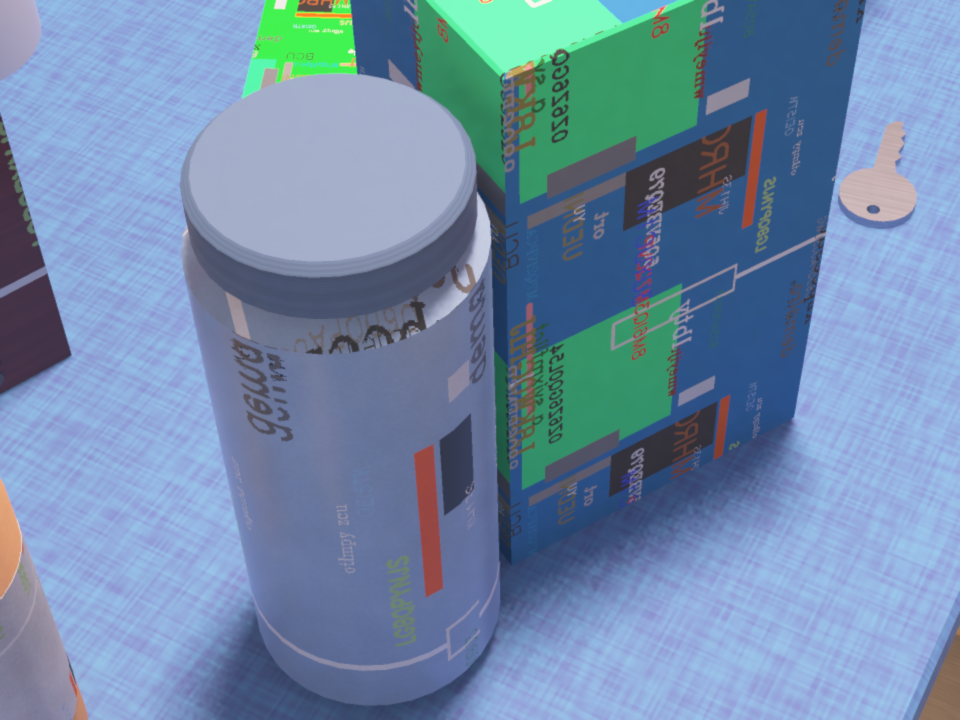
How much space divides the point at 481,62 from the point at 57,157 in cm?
26.0

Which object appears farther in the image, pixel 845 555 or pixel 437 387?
pixel 845 555

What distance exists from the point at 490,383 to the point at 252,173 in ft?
0.23

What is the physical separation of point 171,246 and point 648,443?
0.554 ft

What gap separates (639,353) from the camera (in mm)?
425

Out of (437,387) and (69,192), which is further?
(69,192)

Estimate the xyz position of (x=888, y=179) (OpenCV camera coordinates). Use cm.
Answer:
(12.5, -5.5, 54.6)

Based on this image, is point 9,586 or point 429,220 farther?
point 9,586

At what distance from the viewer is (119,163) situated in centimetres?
56.3

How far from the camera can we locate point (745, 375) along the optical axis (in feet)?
1.50

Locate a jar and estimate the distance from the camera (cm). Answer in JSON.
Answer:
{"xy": [351, 377], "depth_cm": 33.6}

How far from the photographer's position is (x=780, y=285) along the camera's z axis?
1.441 feet

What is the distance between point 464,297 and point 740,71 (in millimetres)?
83

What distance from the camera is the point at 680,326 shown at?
16.81 inches

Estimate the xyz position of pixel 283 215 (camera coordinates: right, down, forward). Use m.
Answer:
(-0.036, -0.026, 0.326)

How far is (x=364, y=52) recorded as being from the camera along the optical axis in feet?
1.30

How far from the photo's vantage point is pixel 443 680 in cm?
42.7

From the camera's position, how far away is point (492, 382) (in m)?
0.38
